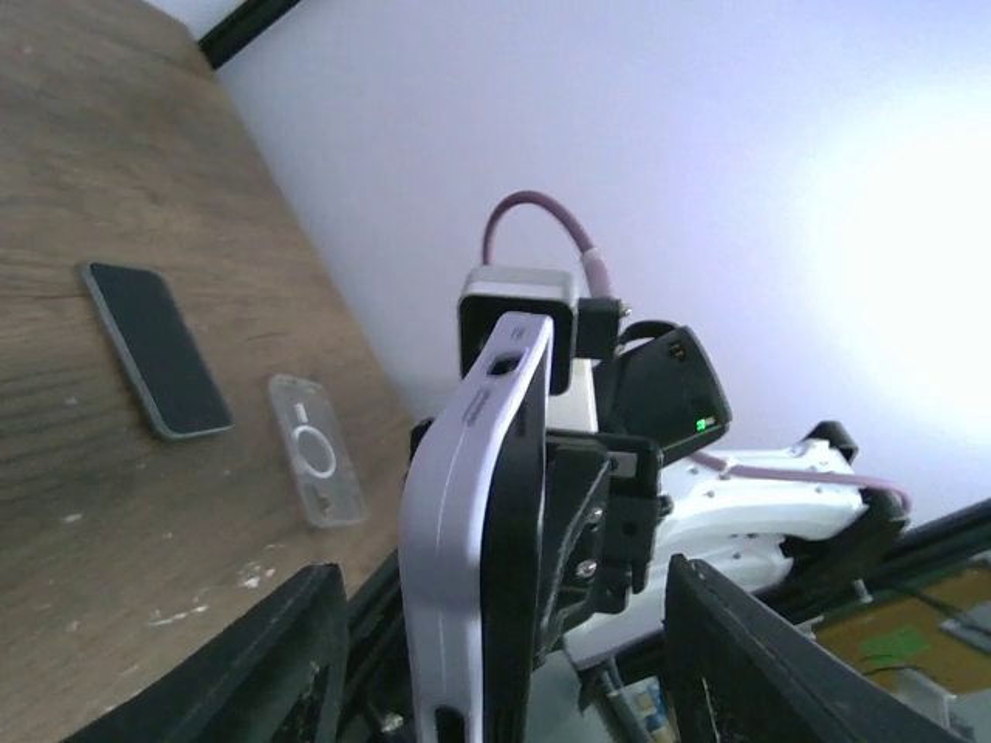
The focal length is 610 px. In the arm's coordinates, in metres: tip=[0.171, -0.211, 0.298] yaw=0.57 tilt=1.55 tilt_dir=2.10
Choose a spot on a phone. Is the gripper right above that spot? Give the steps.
Phone: at (166, 370)
Spot straight below the gripper: left of the picture
Offset right in the picture ≈ -0.028 m (measured in the arm's xy plane; from this camera angle, the point appears right of the landing spot)
Offset up in the picture ≈ 0.333 m
Picture right, in the arm's axes = (cos(yaw), sin(yaw)) = (cos(0.57), sin(0.57)) = (0.842, 0.540)
Picture up, in the arm's axes = (-sin(yaw), cos(yaw)) = (-0.540, 0.842)
Move = offset right * picture right + offset up * picture up = -0.028 * (0.842, 0.540) + 0.333 * (-0.540, 0.842) = (-0.203, 0.265) m
Goal = tip + move = (0.171, -0.211) + (-0.203, 0.265) = (-0.032, 0.054) m
Length of the move = sqrt((-0.203)^2 + 0.265^2) = 0.334 m
Lined up (within 0.02 m)? 0.334 >= 0.02, so no
